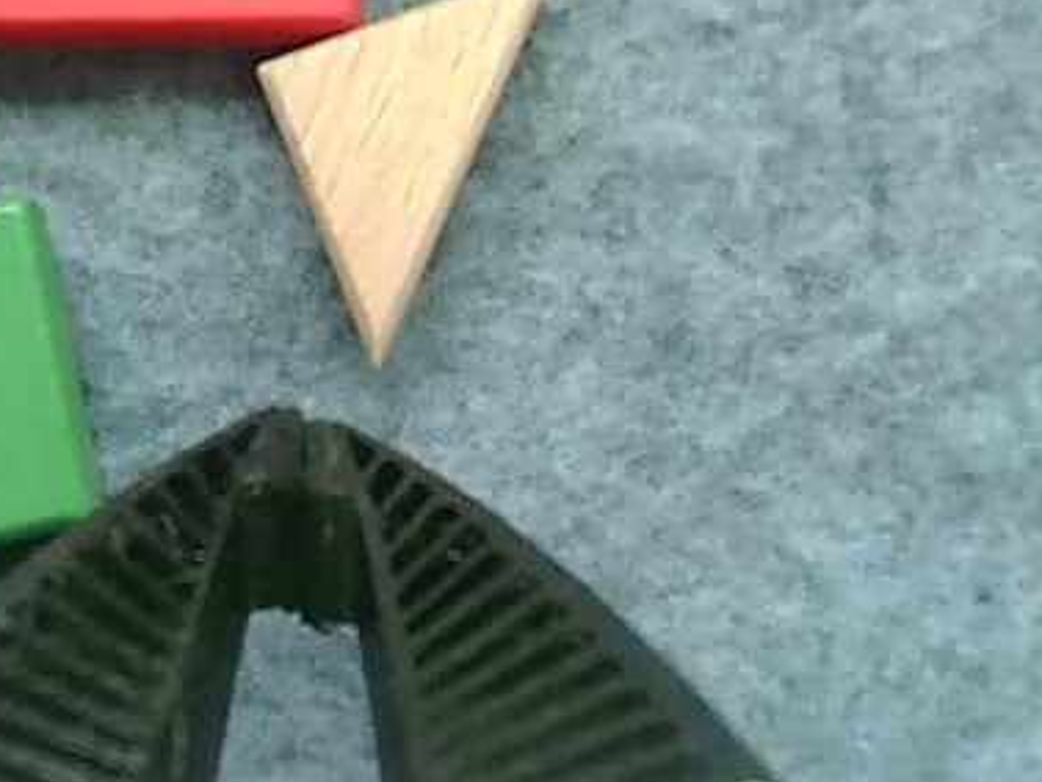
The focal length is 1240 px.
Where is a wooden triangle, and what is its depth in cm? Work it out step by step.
Location: (388, 103)
Opposite edges: (260, 75), (468, 166)
Size in the image = sqrt((468 - 260)^2 + (166 - 75)^2) = 227 px
Real size: about 2.4 cm
Distance from the camera = focal length * real size / size in the image = 1240 * 2.4 / 227 = 13.1 cm
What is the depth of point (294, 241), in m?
0.140
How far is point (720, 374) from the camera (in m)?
0.138
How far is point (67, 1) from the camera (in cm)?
13.4
